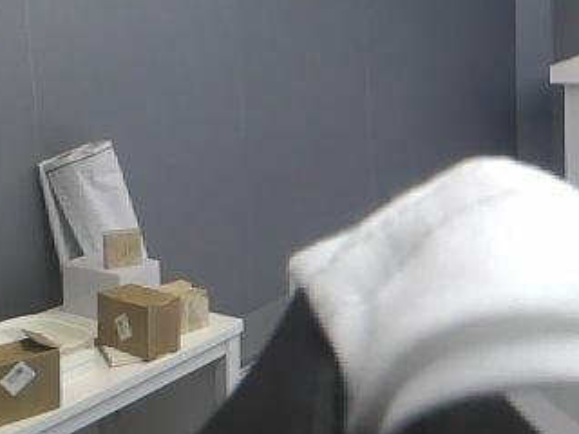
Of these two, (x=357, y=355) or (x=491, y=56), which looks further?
(x=491, y=56)

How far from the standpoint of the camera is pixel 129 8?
3.14 metres

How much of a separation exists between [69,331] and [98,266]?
233 millimetres

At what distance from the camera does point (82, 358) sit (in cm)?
248.1

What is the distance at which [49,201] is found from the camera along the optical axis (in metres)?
2.97

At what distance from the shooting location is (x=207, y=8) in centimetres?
344.9

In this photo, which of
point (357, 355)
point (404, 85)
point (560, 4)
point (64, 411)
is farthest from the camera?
point (560, 4)

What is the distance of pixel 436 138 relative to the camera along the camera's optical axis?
5.08 m

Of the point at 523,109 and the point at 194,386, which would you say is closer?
the point at 194,386

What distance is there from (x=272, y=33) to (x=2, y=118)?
1354 mm

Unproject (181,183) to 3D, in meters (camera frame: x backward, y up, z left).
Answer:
(-3.458, 0.130, 0.410)

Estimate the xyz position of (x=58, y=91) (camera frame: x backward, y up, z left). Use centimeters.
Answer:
(-295.4, 41.3, 75.3)

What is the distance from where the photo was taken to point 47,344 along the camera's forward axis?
2197 millimetres

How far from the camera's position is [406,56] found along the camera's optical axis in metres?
4.75

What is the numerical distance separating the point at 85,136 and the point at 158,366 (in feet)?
3.20

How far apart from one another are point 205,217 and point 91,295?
0.85 metres

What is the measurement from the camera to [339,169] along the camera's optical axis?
170.90 inches

